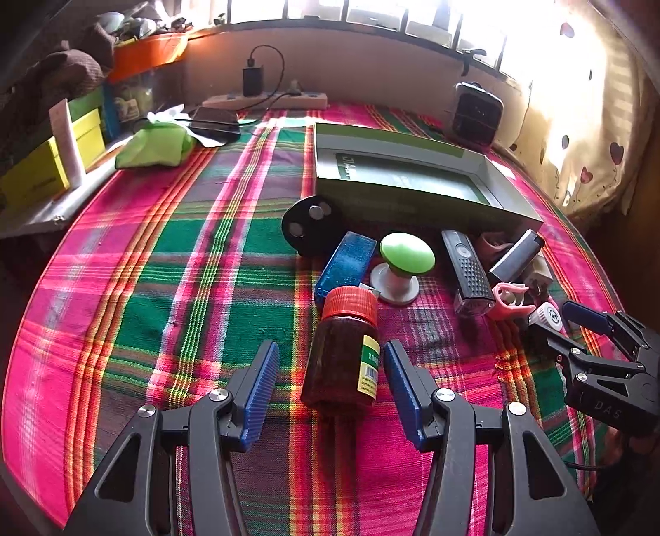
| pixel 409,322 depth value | 146 millimeters. |
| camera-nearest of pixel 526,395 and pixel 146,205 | Pixel 526,395. |
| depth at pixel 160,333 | 121 millimeters. |
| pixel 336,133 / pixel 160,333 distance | 272 millimeters. |
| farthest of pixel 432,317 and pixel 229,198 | Pixel 229,198. |
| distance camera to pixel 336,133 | 265 millimeters. |
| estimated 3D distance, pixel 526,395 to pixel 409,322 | 100 millimeters. |
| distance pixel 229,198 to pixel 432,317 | 187 millimeters. |
